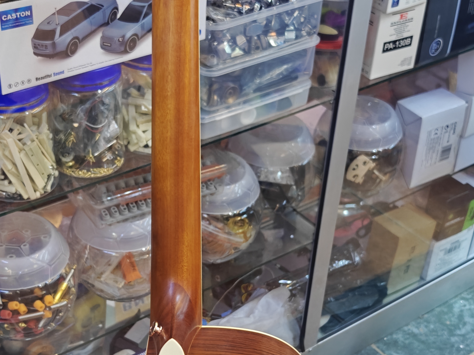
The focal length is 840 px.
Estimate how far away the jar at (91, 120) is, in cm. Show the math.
Edges: (85, 71), (90, 178)
True span ≈ 12.7 cm
Span in the image = √((90 - 85)² + (178 - 71)²) = 107 px
Depth = focal length × true span / span in the image = 840 × 12.7 / 107 = 99.7 cm
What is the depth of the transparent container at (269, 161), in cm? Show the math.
Edges: (247, 131), (297, 201)
True span ≈ 14.3 cm
Span in the image = √((297 - 247)² + (201 - 131)²) = 86 px
Depth = focal length × true span / span in the image = 840 × 14.3 / 86 = 139.7 cm
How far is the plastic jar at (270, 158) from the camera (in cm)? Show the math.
Edges: (251, 130), (301, 199)
True span ≈ 14.1 cm
Span in the image = √((301 - 251)² + (199 - 130)²) = 85 px
Depth = focal length × true span / span in the image = 840 × 14.1 / 85 = 139.3 cm
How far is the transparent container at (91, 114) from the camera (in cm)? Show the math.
Edges: (85, 71), (91, 178)
True span ≈ 12.7 cm
Span in the image = √((91 - 85)² + (178 - 71)²) = 107 px
Depth = focal length × true span / span in the image = 840 × 12.7 / 107 = 99.7 cm
